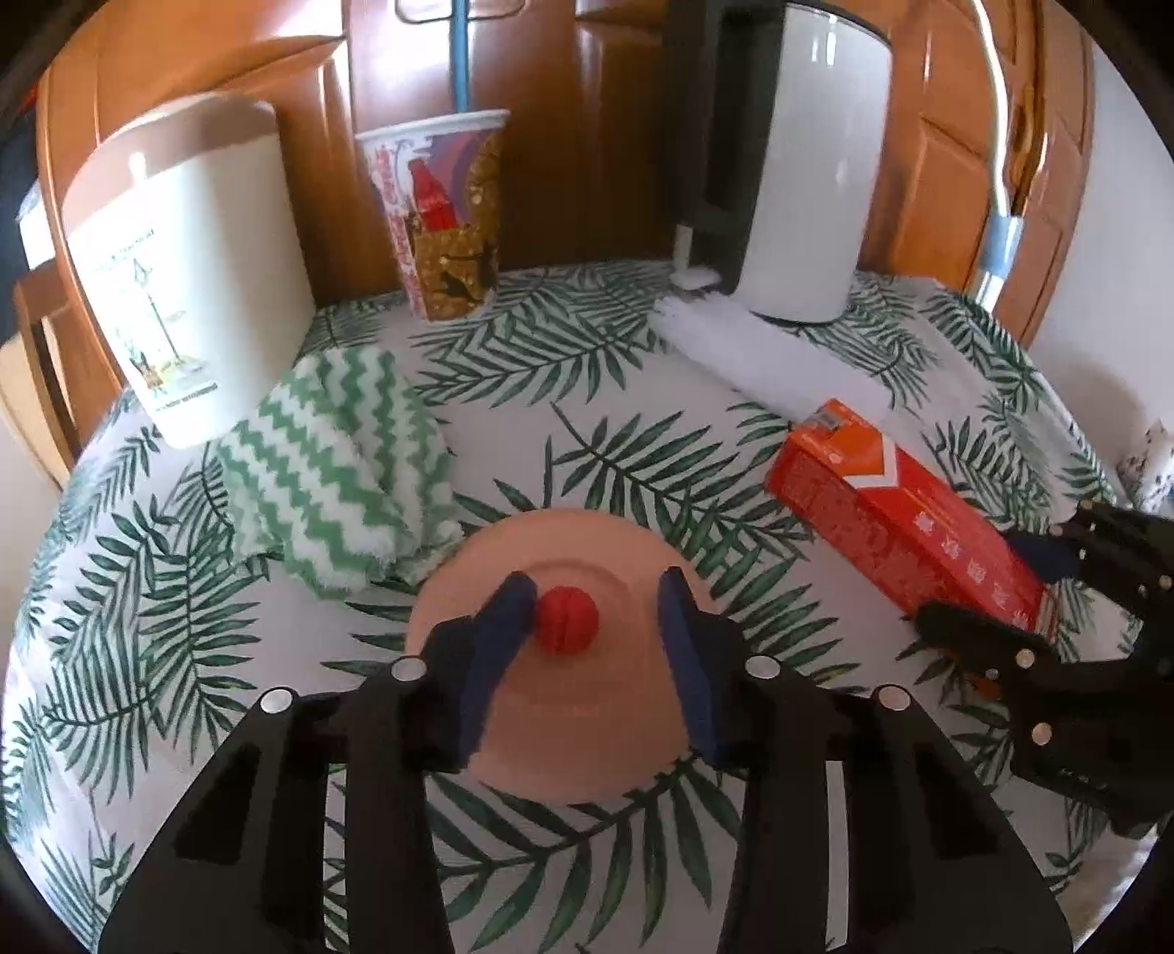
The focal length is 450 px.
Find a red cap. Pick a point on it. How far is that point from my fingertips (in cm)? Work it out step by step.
Where the fingertips would meet: pixel (581, 596), depth ≈ 13.1 cm
Red cap: pixel (566, 621), depth ≈ 11.6 cm
Ahead = object depth − fingertip depth = 11.6 − 13.1 = -1.5 cm
Right of the fingertips ≈ -0.4 cm
Down from the fingertips ≈ 0.3 cm
Distance = √(ahead² + right² + down²) = √((-1.5)² + (-0.4)² + 0.3²) = 1.6 cm
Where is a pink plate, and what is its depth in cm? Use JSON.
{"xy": [588, 749], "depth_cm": 10.6}
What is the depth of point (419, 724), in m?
0.065
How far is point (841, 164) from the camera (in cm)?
19.8
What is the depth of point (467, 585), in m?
0.133
